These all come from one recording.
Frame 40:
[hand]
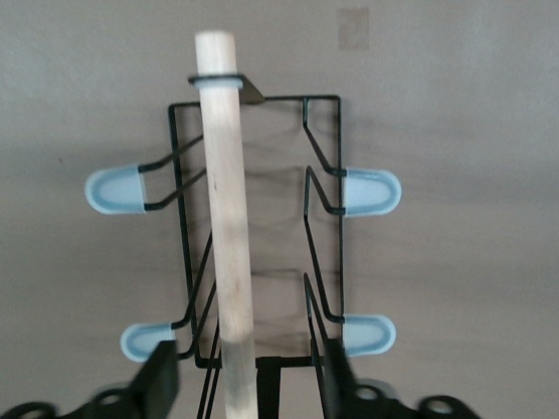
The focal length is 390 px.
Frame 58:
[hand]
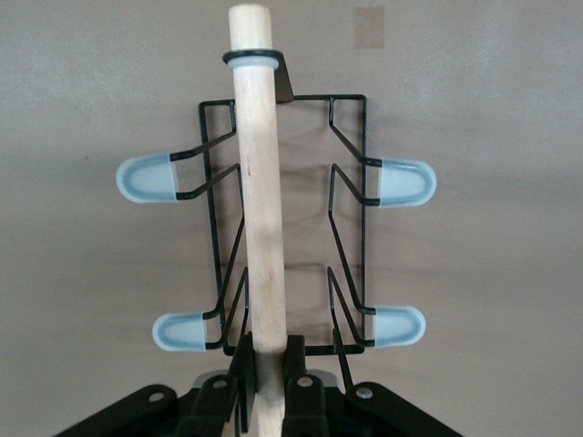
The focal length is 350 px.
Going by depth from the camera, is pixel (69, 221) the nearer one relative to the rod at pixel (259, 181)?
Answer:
No.
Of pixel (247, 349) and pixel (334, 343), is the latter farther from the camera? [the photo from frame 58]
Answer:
Yes.
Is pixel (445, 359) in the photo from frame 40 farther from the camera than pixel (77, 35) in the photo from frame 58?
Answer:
Yes.
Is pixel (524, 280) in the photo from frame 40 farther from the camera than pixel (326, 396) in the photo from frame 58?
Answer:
Yes.
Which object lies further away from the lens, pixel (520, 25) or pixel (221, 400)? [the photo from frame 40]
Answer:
Pixel (221, 400).
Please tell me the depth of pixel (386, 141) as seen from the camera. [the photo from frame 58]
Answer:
About 28.6 cm.
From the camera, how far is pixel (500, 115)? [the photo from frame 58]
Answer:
About 27.9 cm.
